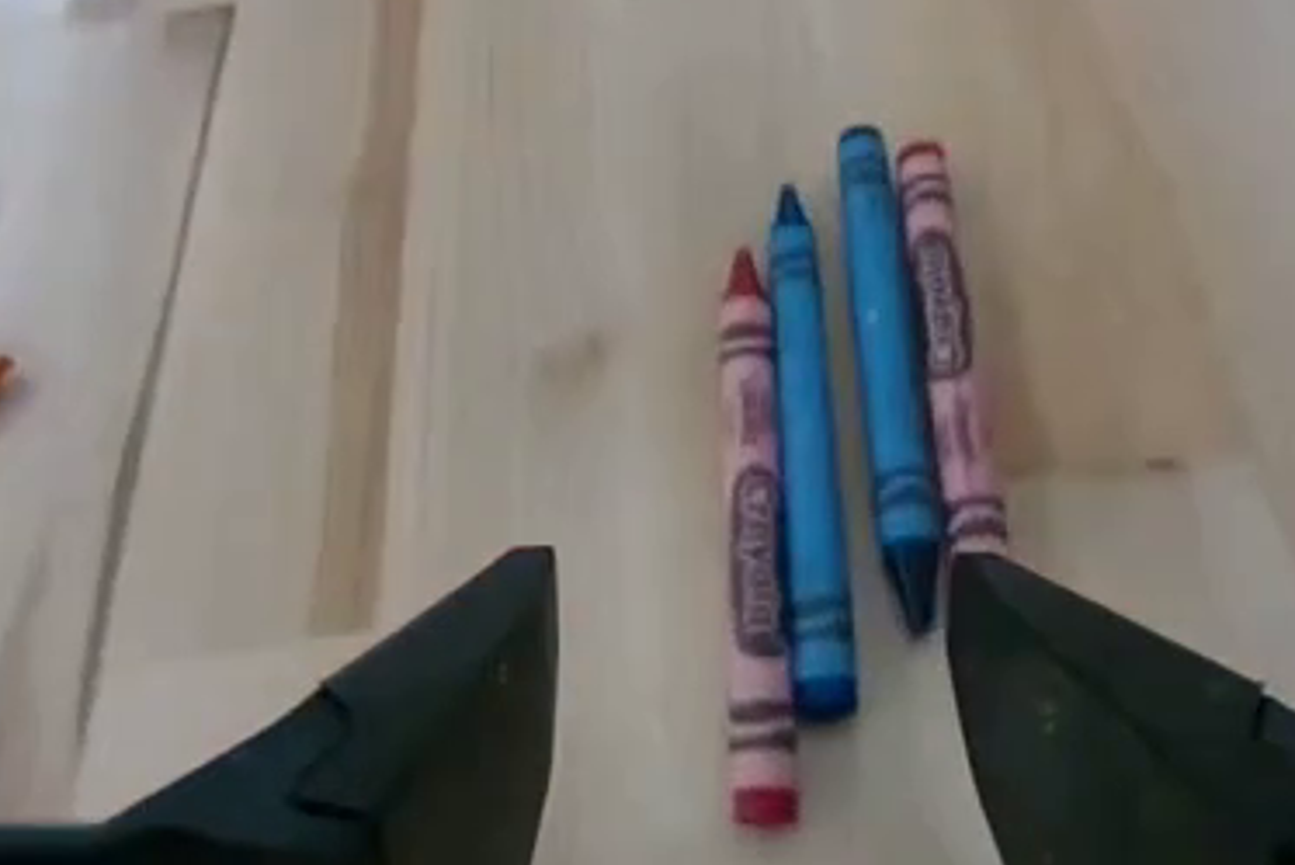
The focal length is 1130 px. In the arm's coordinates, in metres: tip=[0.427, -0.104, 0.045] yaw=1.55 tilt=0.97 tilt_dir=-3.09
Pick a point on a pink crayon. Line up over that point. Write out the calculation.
Pink crayon: at (765, 734)
Spot straight below the gripper: (774, 741)
Offset right in the picture: about -0.001 m
Offset up in the picture: about 0.001 m
Picture right, in the arm's axes = (cos(yaw), sin(yaw)) = (cos(1.55), sin(1.55)) = (0.021, 1.000)
Picture up, in the arm's axes = (-sin(yaw), cos(yaw)) = (-1.000, 0.021)
Move = offset right * picture right + offset up * picture up = -0.001 * (0.021, 1.000) + 0.001 * (-1.000, 0.021) = (-0.001, -0.001) m
Target = tip + move = (0.427, -0.104) + (-0.001, -0.001) = (0.426, -0.105) m
Length of the move = sqrt((-0.001)^2 + (-0.001)^2) = 0.001 m
Lined up before moving (within 0.02 m)? 0.001 < 0.02, so yes
